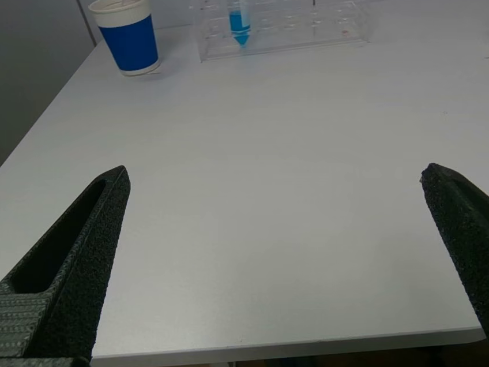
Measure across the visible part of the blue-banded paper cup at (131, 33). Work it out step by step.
Real size ~ 6.3 cm
Endpoints: (104, 38), (153, 30)
Size in the image = sqrt((153 - 104)**2 + (38 - 30)**2) = 50 px
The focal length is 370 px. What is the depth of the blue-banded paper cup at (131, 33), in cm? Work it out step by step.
Depth = focal length * real size / size in the image = 370 * 6.3 / 50 = 46.6 cm
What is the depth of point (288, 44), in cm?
52.1
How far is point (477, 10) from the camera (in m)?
0.534
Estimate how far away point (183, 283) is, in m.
0.256
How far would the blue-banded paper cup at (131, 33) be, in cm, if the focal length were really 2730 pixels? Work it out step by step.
Depth = focal length * real size / size in the image = 2730 * 6.3 / 50 = 344.0 cm
